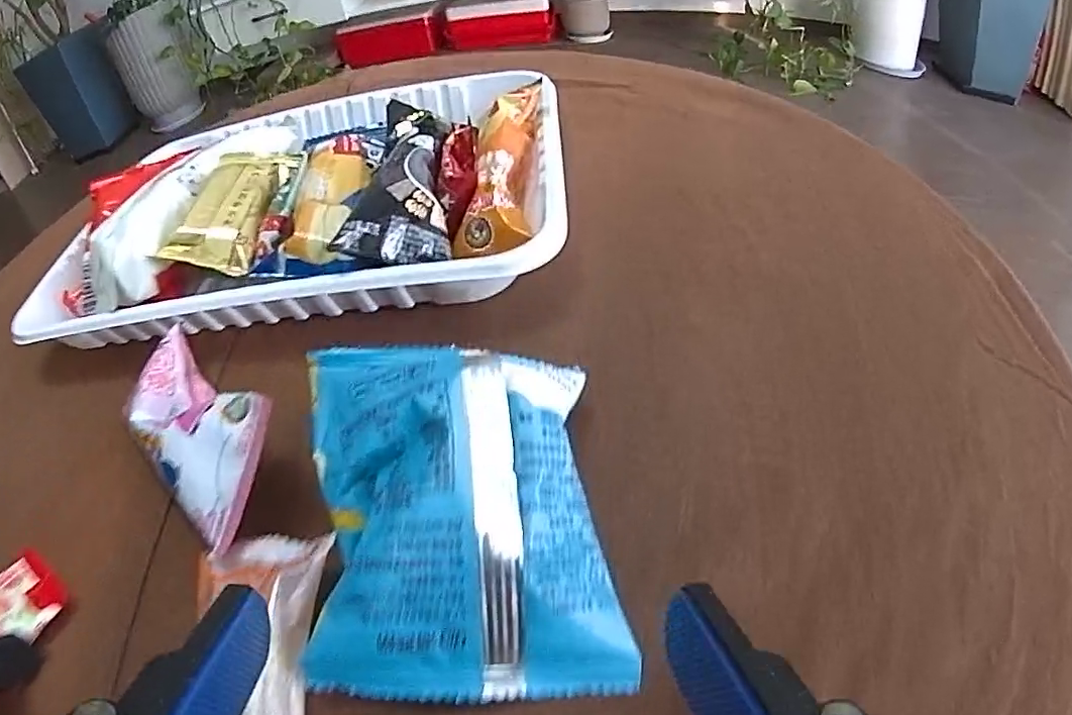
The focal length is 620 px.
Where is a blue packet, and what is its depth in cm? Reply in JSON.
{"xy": [474, 586], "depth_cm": 13.6}
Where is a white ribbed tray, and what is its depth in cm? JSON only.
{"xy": [458, 98], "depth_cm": 32.7}
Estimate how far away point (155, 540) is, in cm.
19.4
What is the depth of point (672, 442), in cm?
18.1
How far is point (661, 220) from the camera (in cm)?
25.1
